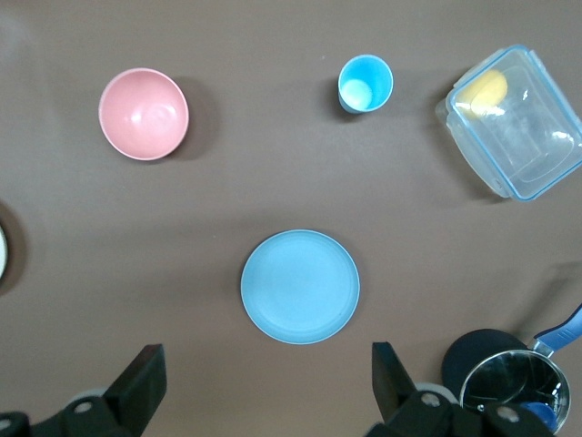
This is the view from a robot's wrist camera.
Please report the distance between the lens and the blue plate at (300, 286). (in cm) Format: JSON
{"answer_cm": 61.3}
The spot at (21, 271) — depth? (in cm) Format: JSON
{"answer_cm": 62.0}
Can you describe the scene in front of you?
I'm looking down at a plain brownish-grey surface with kitchen items spread across it. There's a pink bowl, a blue cup, a blue plate, a clear container with something yellow in it, and a dark pot with a blue handle. A white object is just visible at the left edge, and my two black gripper fingers show at the bottom.
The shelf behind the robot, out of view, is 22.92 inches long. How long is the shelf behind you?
22.92 inches
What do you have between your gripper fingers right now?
Nothing, the space between my fingers is empty.
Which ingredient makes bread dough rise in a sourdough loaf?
A sourdough starter
distance from the pot at (508, 387) to the blue plate at (300, 286)? (in cm) Format: JSON
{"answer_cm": 39.8}
Camera-to-pot at (508, 387) range? (in cm) Format: JSON
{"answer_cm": 60.0}
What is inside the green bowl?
The bowl is pink rather than green, and it's empty.
